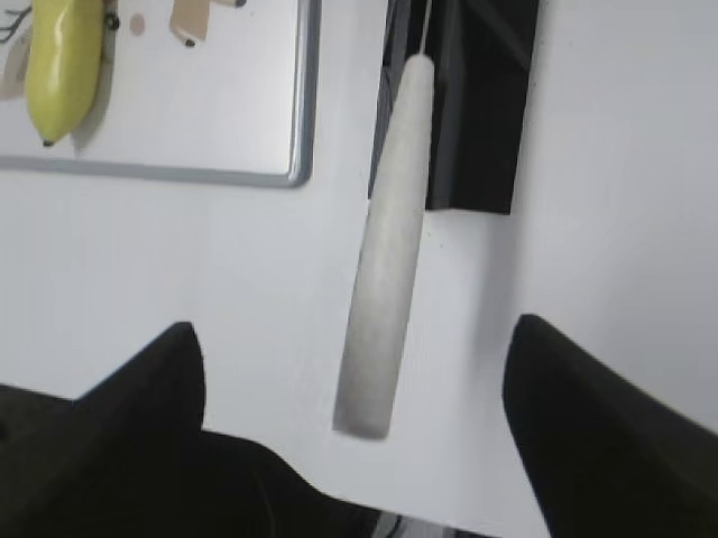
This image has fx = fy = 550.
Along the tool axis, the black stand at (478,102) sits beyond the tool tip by one hundred eighty-eight millimetres.
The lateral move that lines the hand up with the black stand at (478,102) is sixty-seven millimetres to the right.
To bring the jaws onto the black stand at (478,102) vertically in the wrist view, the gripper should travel twenty-four millimetres up.
